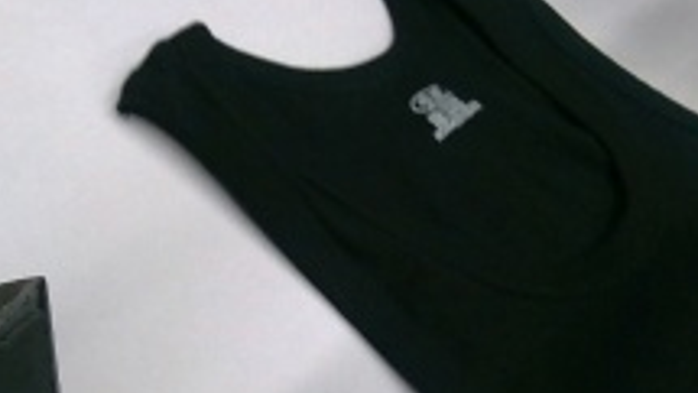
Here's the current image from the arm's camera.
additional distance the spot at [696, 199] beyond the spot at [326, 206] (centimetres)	5.8
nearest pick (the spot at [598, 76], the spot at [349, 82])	spot at [349, 82]
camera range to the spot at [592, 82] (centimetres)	34.6
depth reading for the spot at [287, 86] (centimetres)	28.6
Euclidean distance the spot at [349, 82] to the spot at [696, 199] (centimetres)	15.7
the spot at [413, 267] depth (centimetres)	24.2
